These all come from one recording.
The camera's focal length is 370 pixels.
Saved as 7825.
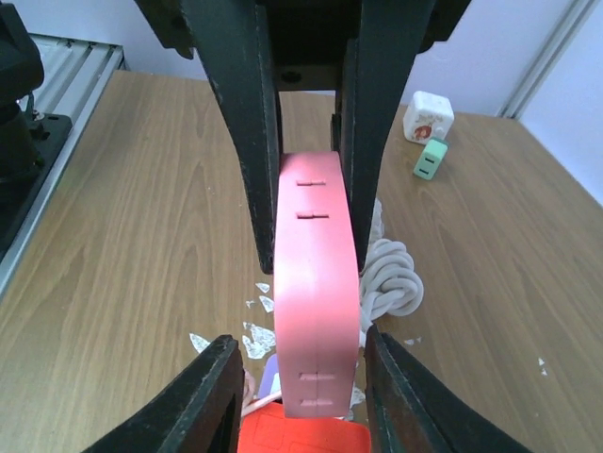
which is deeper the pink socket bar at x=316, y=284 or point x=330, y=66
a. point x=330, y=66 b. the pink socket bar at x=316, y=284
a
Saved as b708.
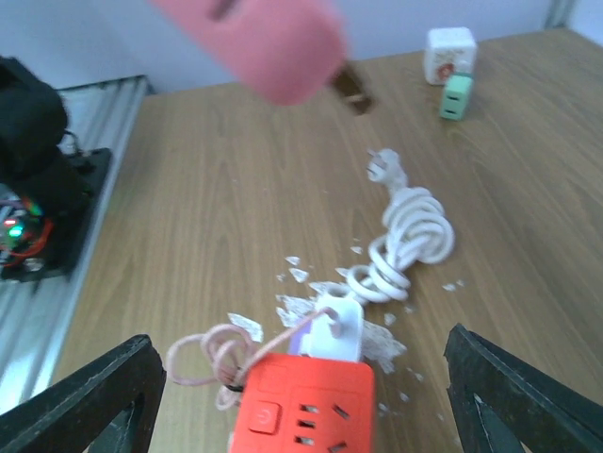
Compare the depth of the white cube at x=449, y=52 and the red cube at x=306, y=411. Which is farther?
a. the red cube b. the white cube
b
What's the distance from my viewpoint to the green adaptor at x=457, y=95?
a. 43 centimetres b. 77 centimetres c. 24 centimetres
a
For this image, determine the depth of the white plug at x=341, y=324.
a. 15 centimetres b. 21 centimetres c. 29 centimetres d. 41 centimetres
b
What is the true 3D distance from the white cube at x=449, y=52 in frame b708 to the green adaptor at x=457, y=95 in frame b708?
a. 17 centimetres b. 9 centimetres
b
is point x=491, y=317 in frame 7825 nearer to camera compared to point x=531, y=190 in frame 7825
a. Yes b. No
a
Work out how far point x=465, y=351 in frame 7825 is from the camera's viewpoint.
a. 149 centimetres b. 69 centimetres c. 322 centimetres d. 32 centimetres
d
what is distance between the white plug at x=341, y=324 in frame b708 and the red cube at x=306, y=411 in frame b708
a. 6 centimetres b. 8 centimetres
a
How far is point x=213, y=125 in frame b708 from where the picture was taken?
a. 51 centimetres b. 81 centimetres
a
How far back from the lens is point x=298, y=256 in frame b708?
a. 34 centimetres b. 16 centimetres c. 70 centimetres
a
